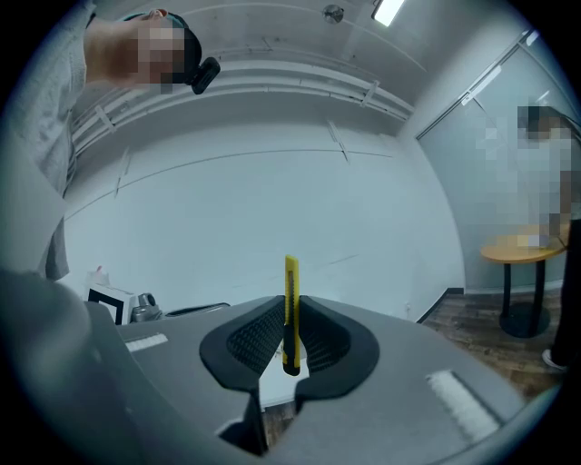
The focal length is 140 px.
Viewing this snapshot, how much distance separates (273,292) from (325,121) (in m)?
1.986

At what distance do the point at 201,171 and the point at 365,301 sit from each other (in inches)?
69.74

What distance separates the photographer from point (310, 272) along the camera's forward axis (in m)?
0.958

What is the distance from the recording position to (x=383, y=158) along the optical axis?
4.764 ft

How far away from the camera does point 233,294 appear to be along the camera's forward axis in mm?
827

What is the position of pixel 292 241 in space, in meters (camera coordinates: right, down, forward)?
(-0.002, 0.082, 0.995)

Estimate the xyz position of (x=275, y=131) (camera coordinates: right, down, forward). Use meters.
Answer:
(-0.186, -1.052, 1.259)

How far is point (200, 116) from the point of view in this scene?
1171 mm

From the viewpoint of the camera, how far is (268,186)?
1.074 m

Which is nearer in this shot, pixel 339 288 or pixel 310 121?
pixel 339 288

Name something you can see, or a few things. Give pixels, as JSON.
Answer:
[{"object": "yellow utility knife", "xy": [291, 305]}]

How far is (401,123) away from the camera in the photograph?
1465 mm

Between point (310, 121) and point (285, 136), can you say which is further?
point (310, 121)

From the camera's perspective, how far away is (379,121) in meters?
1.753

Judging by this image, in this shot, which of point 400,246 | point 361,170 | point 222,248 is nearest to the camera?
point 222,248

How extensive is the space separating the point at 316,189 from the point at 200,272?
111.5 cm

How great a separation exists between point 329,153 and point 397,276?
140.7 cm

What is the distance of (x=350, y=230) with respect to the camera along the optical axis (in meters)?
1.101
